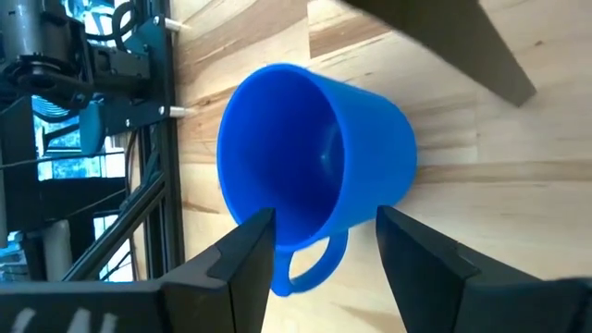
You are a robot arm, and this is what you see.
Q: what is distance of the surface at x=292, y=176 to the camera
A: 200 mm
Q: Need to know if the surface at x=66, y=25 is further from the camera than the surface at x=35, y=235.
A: No
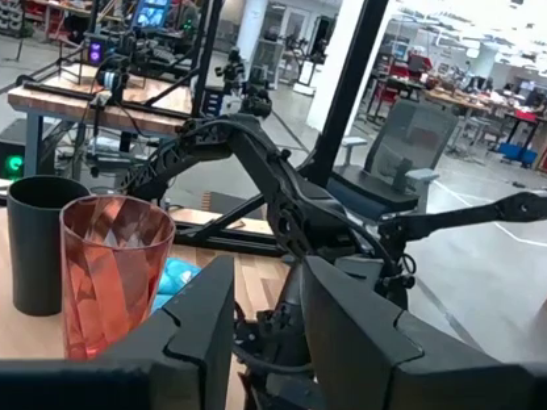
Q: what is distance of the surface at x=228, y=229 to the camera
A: 996 mm
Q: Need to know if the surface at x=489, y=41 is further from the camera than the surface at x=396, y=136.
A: Yes
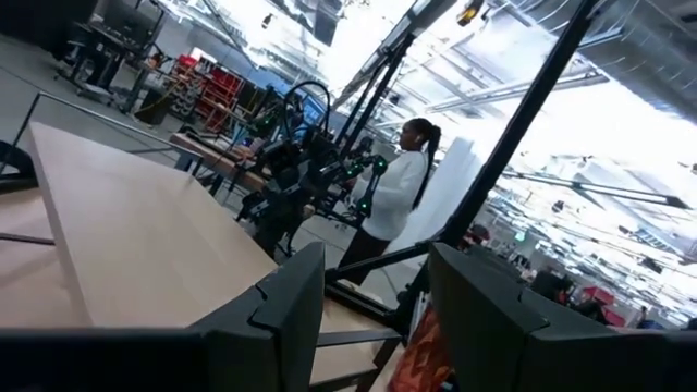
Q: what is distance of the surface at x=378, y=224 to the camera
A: 2063 mm
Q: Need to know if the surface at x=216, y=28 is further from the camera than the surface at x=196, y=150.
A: Yes
